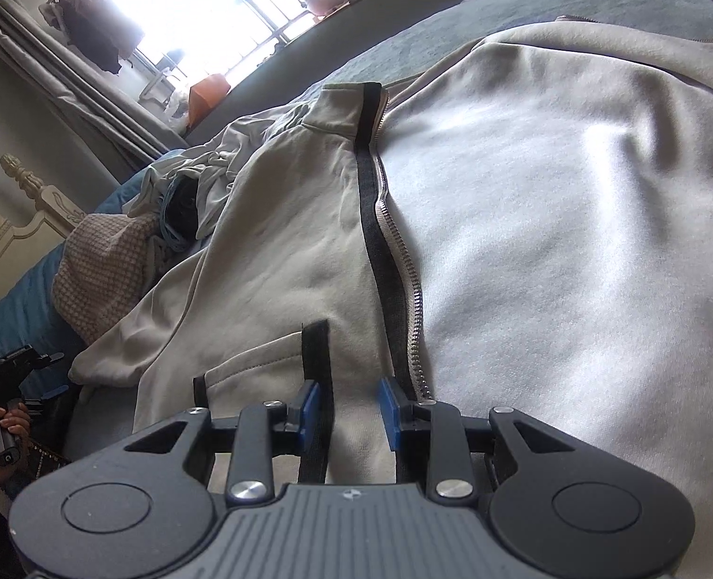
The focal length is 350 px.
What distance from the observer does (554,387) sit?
0.321 ft

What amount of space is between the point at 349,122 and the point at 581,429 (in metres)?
0.318

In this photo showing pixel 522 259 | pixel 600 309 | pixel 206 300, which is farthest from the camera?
pixel 206 300

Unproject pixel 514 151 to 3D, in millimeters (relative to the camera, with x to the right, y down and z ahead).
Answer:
(91, -81, 178)

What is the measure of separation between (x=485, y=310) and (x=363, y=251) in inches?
3.68

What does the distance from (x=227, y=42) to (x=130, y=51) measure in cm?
62.2

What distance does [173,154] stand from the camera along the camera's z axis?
89.0cm

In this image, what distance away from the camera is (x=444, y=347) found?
0.452ft

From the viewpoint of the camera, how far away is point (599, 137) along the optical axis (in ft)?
0.459

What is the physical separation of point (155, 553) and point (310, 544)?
0.024 m

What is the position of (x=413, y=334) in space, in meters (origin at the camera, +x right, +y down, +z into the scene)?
(0.025, 0.020, 0.151)

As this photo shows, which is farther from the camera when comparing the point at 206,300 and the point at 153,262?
the point at 153,262

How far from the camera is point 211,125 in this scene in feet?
4.789

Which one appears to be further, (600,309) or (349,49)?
(349,49)

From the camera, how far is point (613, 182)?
123mm

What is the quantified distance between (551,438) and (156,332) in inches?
13.86

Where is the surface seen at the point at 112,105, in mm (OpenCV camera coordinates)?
(-1130, -878, 1179)

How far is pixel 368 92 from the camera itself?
0.302m

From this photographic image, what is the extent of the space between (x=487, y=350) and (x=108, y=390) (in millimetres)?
510

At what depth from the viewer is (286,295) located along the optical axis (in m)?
0.229

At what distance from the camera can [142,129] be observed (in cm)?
129.4

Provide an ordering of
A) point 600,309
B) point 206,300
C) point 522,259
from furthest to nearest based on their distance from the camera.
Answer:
point 206,300, point 522,259, point 600,309

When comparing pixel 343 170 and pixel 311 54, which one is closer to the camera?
pixel 343 170
